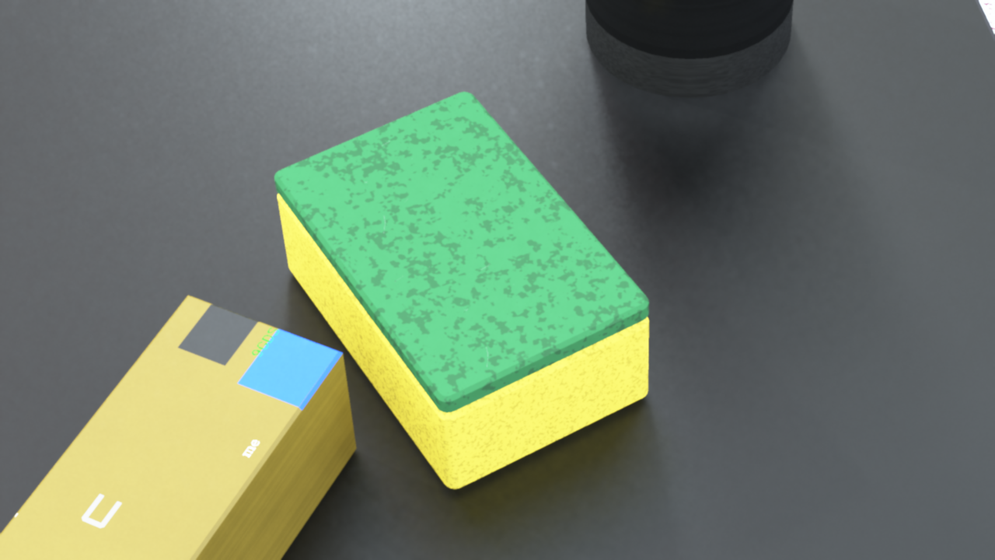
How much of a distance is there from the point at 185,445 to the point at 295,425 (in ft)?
0.085

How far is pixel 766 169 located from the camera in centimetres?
63.0

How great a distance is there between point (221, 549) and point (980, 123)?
0.838ft

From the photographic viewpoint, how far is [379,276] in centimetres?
55.9

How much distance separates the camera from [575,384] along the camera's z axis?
0.555m

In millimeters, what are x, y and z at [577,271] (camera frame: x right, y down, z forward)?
(20, -2, 558)

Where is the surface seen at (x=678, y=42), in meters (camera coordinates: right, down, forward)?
(0.050, -0.066, 0.635)

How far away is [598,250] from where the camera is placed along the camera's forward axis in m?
0.562

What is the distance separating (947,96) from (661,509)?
0.548ft

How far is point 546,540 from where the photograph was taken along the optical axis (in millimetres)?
549

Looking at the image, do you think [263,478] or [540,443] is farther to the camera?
[540,443]

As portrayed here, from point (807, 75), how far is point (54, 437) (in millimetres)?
237

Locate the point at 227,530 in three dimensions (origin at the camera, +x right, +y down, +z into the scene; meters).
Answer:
(-0.061, 0.056, 0.514)

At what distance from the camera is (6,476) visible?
569 mm

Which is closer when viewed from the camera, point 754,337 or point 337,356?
point 337,356

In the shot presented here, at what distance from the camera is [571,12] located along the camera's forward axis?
0.677 m

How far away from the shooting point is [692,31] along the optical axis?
631 mm

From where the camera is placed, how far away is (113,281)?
61.2 centimetres

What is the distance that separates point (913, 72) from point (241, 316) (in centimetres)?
21.9

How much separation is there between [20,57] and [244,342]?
0.172 m

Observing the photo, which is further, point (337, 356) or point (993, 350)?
point (993, 350)
